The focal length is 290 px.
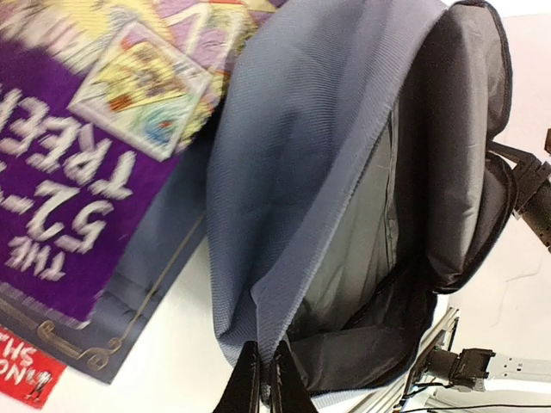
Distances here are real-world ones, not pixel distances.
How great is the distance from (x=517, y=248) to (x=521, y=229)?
0.045 m

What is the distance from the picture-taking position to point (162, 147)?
0.319ft

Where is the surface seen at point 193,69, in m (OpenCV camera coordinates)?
(-0.029, -0.051, 0.103)

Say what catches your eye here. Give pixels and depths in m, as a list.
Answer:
- purple book (69,189): 0.077 m
- student bag (448,171): 0.207 m

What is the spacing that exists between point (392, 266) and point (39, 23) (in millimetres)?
272

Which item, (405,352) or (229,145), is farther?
(405,352)

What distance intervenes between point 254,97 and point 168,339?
14.5cm

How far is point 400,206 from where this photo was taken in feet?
0.736

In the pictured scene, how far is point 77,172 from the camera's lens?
0.258 feet

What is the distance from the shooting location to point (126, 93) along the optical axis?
87mm

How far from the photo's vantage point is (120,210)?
8.9 centimetres

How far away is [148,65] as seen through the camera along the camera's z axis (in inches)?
3.57

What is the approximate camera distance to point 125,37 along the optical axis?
0.084 metres

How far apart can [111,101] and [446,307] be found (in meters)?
0.774

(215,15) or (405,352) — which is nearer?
(215,15)

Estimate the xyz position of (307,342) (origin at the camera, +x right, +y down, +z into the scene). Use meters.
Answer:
(0.026, 0.092, 0.175)

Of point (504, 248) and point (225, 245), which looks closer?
point (225, 245)

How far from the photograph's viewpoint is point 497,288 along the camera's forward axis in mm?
538
